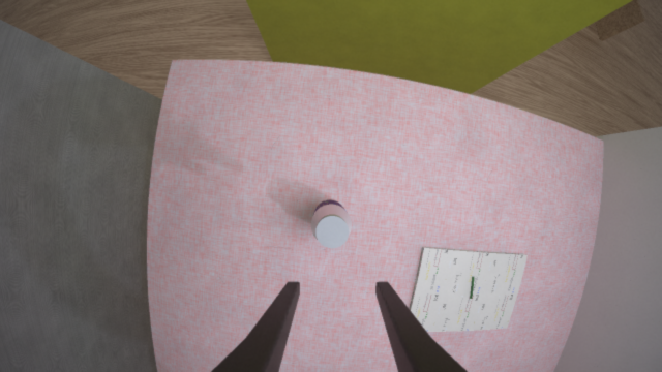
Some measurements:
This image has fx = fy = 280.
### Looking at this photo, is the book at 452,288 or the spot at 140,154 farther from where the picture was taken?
spot at 140,154

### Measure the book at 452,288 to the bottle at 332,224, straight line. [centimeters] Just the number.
25.2

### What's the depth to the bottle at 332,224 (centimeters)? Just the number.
25.4

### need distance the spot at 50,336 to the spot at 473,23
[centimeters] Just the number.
120.8

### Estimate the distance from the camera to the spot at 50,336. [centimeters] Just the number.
29.9

